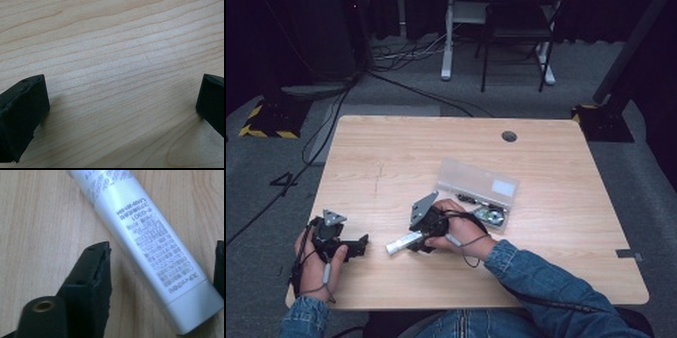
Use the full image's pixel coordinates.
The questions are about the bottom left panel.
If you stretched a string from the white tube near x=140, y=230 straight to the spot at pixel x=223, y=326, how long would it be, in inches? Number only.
2.1

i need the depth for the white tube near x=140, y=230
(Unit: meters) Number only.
0.094

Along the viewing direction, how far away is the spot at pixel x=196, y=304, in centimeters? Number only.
8.5

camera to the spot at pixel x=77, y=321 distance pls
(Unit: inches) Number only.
2.8

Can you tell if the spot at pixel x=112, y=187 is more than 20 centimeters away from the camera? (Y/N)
N

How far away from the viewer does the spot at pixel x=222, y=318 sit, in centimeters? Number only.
10.1

